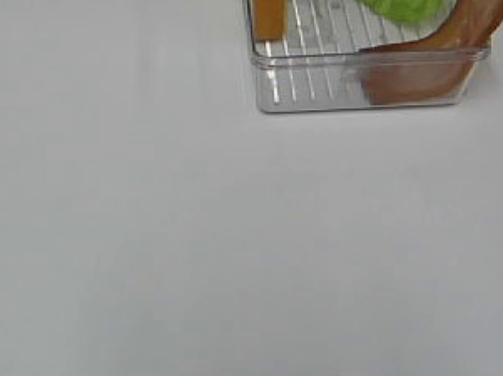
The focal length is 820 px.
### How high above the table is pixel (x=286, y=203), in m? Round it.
0.00

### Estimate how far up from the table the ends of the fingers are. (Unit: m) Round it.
0.24

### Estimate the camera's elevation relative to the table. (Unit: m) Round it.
0.36

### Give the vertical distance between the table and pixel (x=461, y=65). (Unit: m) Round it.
0.03

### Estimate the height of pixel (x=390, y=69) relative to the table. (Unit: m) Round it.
0.03

